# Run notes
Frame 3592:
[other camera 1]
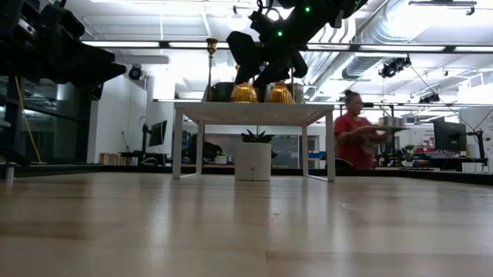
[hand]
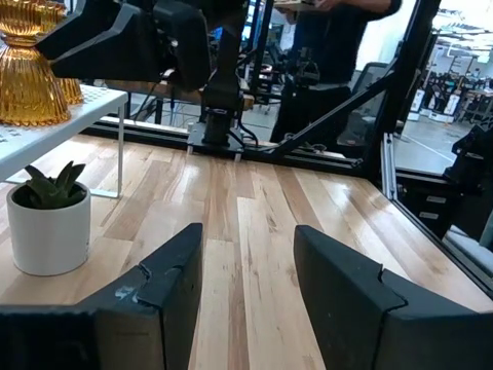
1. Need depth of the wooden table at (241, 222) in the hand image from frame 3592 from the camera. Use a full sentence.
The z-distance from the camera to the wooden table at (241, 222) in the hand image from frame 3592 is 507 mm.
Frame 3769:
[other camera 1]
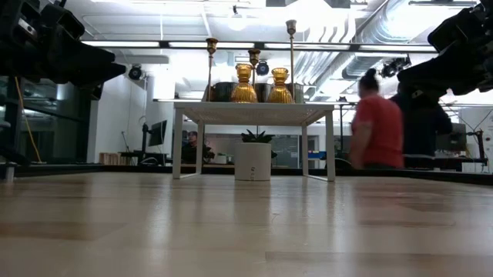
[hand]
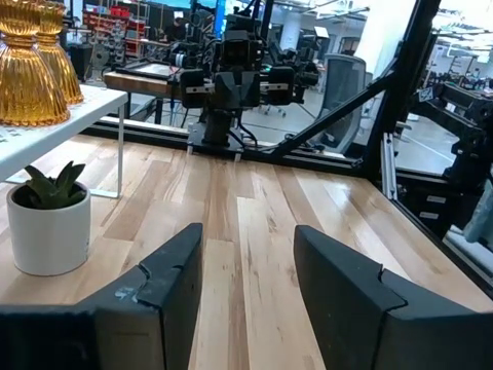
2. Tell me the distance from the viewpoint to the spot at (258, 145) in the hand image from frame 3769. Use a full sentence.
Seen from the camera, the spot at (258, 145) in the hand image from frame 3769 lies at a depth of 835 mm.
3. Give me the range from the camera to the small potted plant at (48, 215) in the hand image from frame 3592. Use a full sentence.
The estimated depth of the small potted plant at (48, 215) in the hand image from frame 3592 from the camera is 297 mm.
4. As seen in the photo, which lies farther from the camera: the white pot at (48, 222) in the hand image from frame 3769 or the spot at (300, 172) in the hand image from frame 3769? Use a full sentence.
Given the white pot at (48, 222) in the hand image from frame 3769 and the spot at (300, 172) in the hand image from frame 3769, the farther one from the lens is the spot at (300, 172) in the hand image from frame 3769.
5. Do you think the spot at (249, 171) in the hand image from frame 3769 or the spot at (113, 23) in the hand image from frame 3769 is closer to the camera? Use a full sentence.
Of the spot at (249, 171) in the hand image from frame 3769 and the spot at (113, 23) in the hand image from frame 3769, nearest the camera position is the spot at (249, 171) in the hand image from frame 3769.
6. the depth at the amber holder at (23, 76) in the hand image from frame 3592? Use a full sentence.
The amber holder at (23, 76) in the hand image from frame 3592 has a depth from the camera of 248 mm.
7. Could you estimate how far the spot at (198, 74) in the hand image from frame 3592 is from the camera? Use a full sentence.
The photo places the spot at (198, 74) in the hand image from frame 3592 at a depth of 254 mm.
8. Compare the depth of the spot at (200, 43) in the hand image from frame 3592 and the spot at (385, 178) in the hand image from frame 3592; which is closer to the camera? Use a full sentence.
Of the spot at (200, 43) in the hand image from frame 3592 and the spot at (385, 178) in the hand image from frame 3592, nearest the camera position is the spot at (200, 43) in the hand image from frame 3592.
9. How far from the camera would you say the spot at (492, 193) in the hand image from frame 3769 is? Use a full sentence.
The camera sees the spot at (492, 193) in the hand image from frame 3769 at a depth of 806 mm.
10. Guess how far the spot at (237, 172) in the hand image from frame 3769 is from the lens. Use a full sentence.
The range from the camera to the spot at (237, 172) in the hand image from frame 3769 is 710 mm.
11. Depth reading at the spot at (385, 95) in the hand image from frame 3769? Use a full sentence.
The camera is separated from the spot at (385, 95) in the hand image from frame 3769 by 783 mm.
